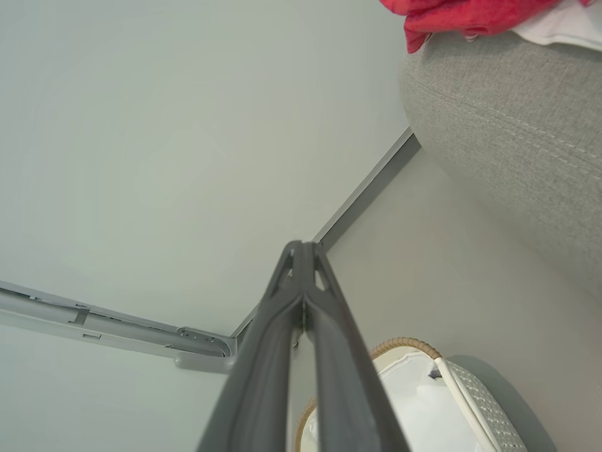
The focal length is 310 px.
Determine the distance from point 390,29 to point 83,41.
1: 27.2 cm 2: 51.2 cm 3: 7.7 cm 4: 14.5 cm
2: 51.2 cm
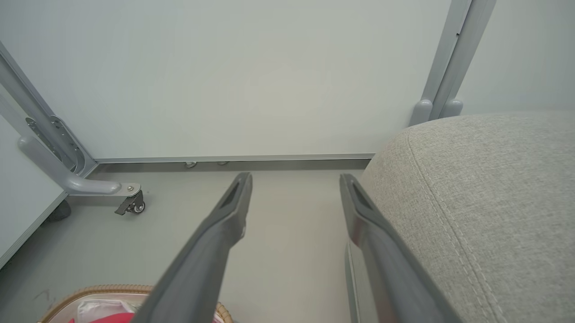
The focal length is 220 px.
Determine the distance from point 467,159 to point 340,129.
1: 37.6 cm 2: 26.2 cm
1: 37.6 cm
